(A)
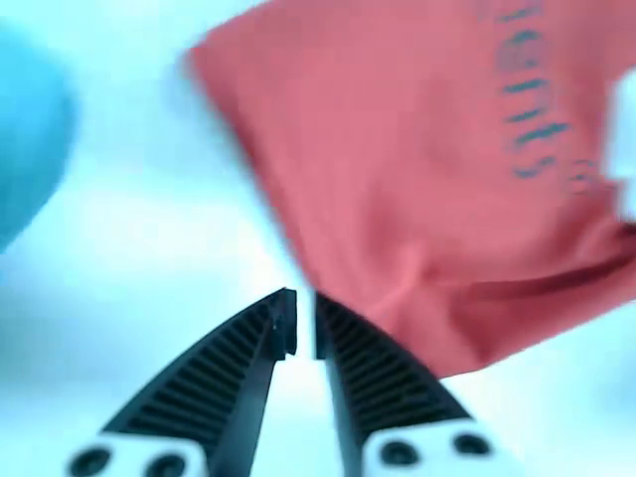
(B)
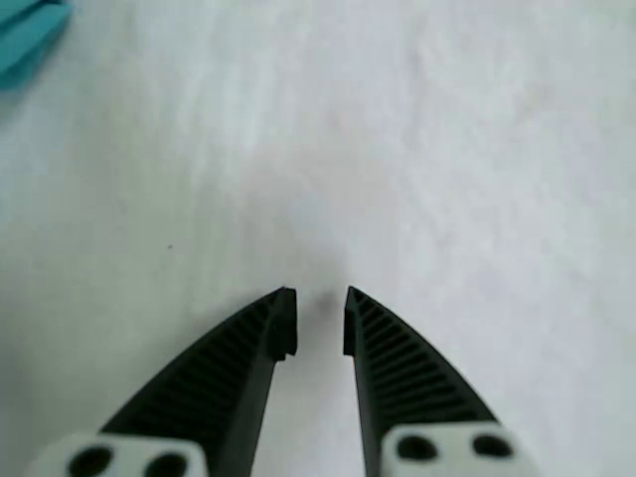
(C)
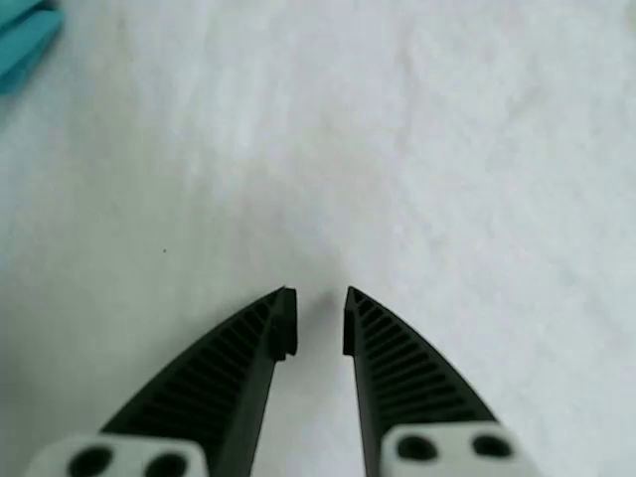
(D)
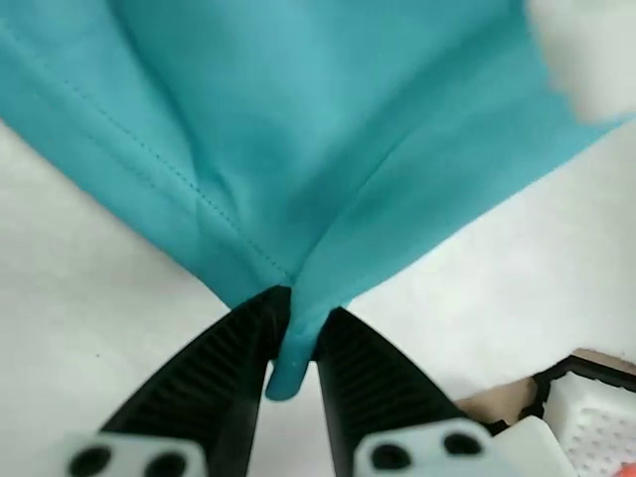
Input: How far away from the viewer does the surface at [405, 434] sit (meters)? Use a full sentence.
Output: The distance from the camera to the surface at [405, 434] is 0.078 m.
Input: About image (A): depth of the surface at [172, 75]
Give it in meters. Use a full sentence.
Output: Measured from the camera, the surface at [172, 75] is 0.133 m away.
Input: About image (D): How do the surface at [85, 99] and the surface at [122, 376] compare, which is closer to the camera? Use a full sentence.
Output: Comparing how far the surface at [85, 99] and the surface at [122, 376] are from the camera, the nearer is the surface at [85, 99].
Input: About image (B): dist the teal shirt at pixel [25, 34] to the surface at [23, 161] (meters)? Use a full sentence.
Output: As the crow flies, the teal shirt at pixel [25, 34] to the surface at [23, 161] is 0.042 m.
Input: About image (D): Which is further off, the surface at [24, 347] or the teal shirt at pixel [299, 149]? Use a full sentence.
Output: For the surface at [24, 347] versus the teal shirt at pixel [299, 149], the deeper object is the surface at [24, 347].
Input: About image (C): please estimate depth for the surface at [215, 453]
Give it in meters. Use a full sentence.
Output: From the lens, the surface at [215, 453] is about 0.075 m away.
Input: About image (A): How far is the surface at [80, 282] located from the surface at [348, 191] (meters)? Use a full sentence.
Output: Taking depth into account, the surface at [80, 282] and the surface at [348, 191] are 0.103 m apart.
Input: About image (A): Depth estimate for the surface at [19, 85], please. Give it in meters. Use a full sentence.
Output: From where the picture was taken, the surface at [19, 85] is about 0.122 m away.
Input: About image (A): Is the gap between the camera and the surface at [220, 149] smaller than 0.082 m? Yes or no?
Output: No
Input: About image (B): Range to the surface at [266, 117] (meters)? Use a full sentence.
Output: In camera coordinates, the surface at [266, 117] has a depth of 0.143 m.
